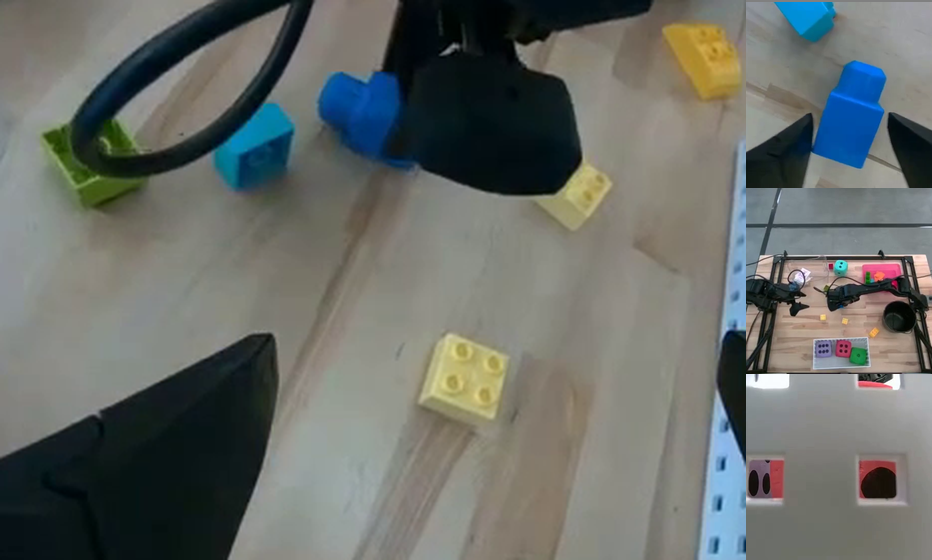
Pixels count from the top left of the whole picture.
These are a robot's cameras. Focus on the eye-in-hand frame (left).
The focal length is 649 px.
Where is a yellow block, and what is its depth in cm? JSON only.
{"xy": [463, 377], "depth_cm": 29.3}
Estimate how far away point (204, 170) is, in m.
0.314
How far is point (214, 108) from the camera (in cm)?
33.0
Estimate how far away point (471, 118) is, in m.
0.214
